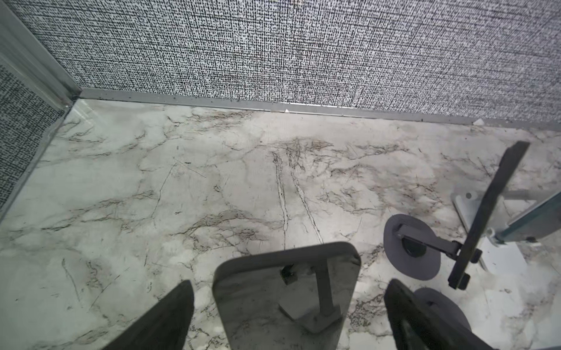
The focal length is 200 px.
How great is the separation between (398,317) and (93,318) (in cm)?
29.7

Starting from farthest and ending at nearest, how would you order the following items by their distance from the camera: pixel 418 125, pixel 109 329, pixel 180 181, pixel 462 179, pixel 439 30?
pixel 418 125, pixel 462 179, pixel 439 30, pixel 180 181, pixel 109 329

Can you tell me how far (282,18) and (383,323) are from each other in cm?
40.7

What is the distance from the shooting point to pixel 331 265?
88 millimetres

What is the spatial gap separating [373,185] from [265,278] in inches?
10.85

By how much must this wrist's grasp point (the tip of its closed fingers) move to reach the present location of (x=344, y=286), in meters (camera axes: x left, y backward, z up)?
(-0.029, -0.003, 0.001)

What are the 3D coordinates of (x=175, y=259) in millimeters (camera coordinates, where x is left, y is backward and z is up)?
(139, -241, -92)

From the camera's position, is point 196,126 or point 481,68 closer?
point 196,126

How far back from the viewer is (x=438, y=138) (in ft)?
1.233

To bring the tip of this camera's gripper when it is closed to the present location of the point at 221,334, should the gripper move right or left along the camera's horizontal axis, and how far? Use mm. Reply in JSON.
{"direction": "left", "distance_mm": 73}

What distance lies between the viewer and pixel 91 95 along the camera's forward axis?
353 mm

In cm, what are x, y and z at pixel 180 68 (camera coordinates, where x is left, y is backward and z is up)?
(19.0, -34.2, 18.2)

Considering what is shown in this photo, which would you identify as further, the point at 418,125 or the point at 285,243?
the point at 418,125

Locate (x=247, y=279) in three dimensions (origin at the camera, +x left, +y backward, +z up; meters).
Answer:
(0.017, -0.083, -0.039)

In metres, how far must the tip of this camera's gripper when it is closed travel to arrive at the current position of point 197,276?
0.188

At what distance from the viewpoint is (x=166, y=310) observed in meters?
0.070

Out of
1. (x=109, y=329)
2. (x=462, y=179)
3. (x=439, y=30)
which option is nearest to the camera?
(x=109, y=329)

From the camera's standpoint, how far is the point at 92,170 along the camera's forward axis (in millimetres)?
278

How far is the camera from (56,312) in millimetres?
209

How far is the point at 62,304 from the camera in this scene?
0.694 ft

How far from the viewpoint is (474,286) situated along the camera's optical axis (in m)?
0.265

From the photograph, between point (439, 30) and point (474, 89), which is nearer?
point (439, 30)

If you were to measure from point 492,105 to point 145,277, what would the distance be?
682 millimetres

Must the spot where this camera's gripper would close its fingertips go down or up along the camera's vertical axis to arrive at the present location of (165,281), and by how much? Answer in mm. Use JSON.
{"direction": "down", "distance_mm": 61}

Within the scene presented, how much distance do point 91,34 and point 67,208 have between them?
0.246 meters

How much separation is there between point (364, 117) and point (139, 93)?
0.428 meters

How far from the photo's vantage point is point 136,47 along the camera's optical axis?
31.4 cm
